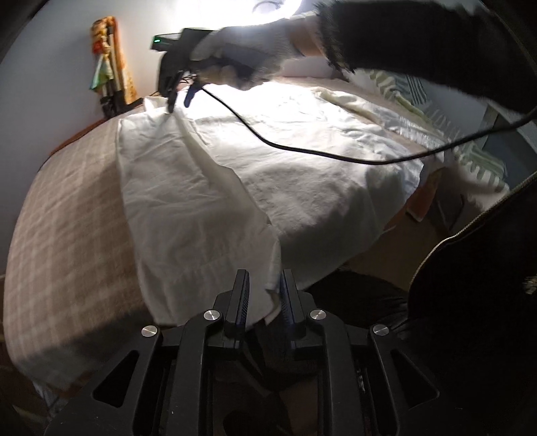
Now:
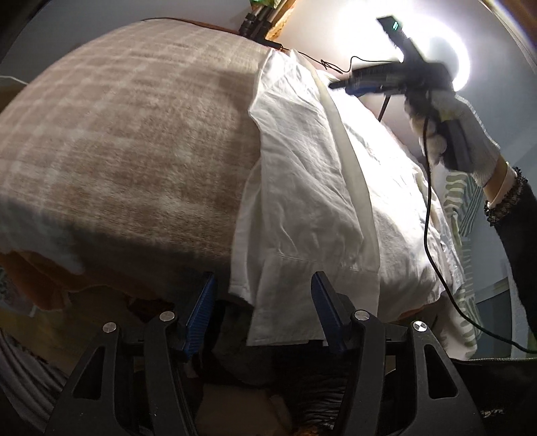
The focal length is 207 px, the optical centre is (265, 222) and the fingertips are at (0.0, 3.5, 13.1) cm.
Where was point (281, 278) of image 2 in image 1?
[178, 295]
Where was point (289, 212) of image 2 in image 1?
[157, 247]
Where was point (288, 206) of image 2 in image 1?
[155, 244]
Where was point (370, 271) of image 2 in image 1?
[265, 235]
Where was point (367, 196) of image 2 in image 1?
[232, 174]
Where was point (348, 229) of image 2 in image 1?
[215, 220]
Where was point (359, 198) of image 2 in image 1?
[227, 181]
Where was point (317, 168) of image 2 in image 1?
[178, 191]
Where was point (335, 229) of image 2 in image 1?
[201, 230]
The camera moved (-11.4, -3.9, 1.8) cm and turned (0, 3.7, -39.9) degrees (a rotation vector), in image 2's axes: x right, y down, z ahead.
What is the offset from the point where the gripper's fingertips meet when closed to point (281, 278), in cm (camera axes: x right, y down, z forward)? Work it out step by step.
Match in image 1: (178, 295)
Lens distortion: too large to triangulate
Estimated depth ≈ 13.2 cm
Right of the camera = (x - centre x) * depth / focal length = (281 - 265) * 13.2 / 207 = 1.0 cm
Down from the camera = (y - centre y) * depth / focal length = (278 - 222) * 13.2 / 207 = 3.6 cm
Offset = (right, down, depth) - fingertips = (1.0, 3.6, 13.2) - (0.0, 3.5, 13.1) = (1.0, 0.1, 0.1) cm
Between the fingers? yes
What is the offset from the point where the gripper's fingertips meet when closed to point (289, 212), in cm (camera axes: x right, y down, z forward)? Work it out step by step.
Match in image 1: (157, 247)
Lens distortion: too large to triangulate
Estimated depth ≈ 14.8 cm
Right of the camera = (x - centre x) * depth / focal length = (289 - 265) * 14.8 / 207 = 1.7 cm
Down from the camera = (y - centre y) * depth / focal length = (212 - 222) * 14.8 / 207 = -0.7 cm
Offset = (right, down, depth) - fingertips = (1.7, -0.7, 14.8) - (0.0, 3.5, 13.1) = (1.7, -4.2, 1.7) cm
Between the fingers? no
